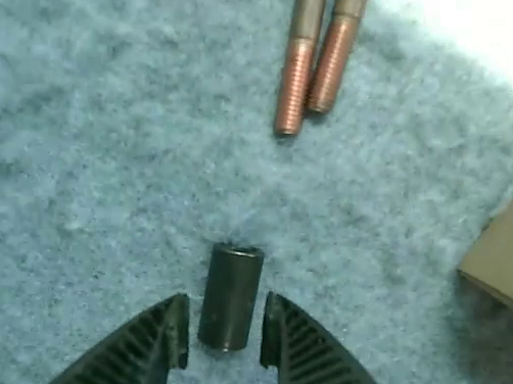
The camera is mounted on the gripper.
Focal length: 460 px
Prompt: For the cardboard box seen at <509, 259> to come early in a sideways sweep across the picture, which side should the sweep start on, left or right?
Response: right

Prompt: Stitching this image onto the right end of a panorama, would the cardboard box seen at <509, 259> sit nearer the stitch line than the far edge?
Response: no

